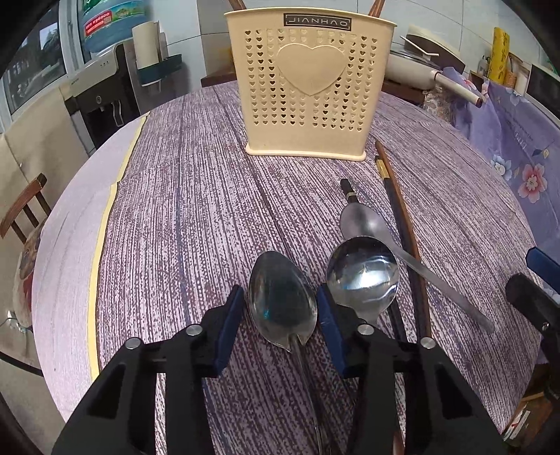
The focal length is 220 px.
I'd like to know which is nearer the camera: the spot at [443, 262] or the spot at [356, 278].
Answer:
spot at [356, 278]
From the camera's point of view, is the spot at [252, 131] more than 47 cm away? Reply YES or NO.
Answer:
NO
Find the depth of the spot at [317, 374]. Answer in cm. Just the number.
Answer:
9.8
